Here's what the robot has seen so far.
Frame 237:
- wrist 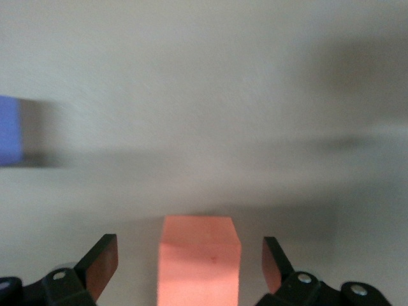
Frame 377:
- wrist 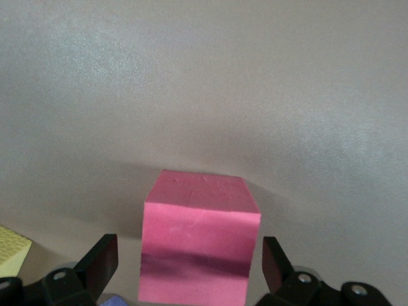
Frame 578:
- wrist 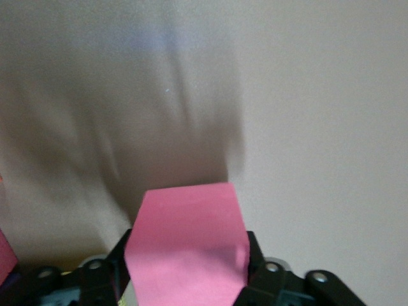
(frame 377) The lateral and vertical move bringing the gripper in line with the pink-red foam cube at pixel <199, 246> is 7 mm to the right and 17 mm up.
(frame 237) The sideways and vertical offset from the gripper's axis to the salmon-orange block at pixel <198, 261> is 5 mm to the right and 15 mm down.
